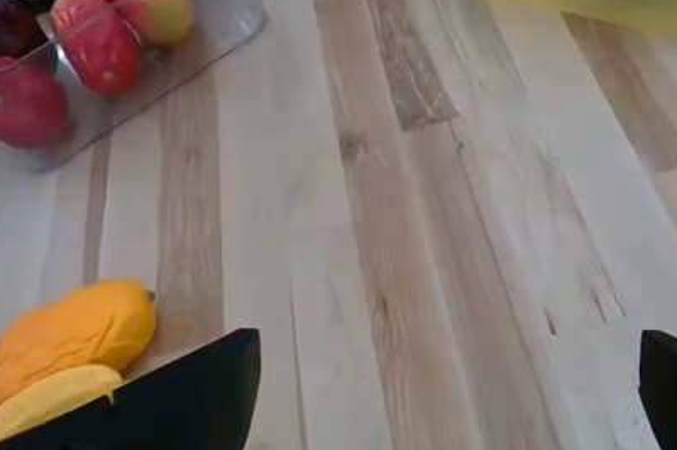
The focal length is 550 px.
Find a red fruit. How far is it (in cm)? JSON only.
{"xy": [102, 49], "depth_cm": 41.3}
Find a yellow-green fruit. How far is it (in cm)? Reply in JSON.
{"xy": [83, 383], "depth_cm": 27.8}
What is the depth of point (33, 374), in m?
0.288
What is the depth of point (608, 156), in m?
0.329
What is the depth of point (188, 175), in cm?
39.4
